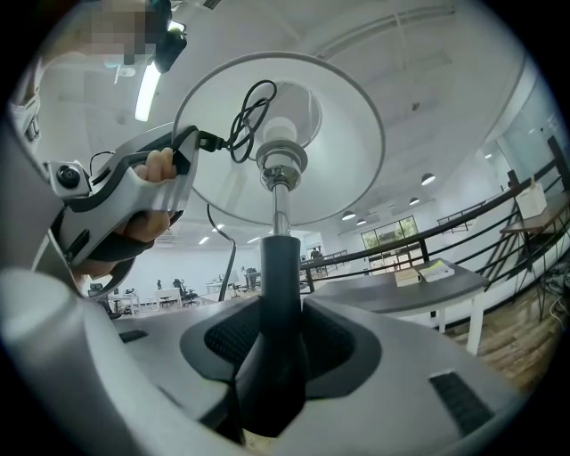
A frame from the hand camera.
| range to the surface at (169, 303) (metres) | 4.701 |
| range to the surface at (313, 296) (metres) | 1.163 |
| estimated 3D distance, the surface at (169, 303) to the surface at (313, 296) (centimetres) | 738.9 |
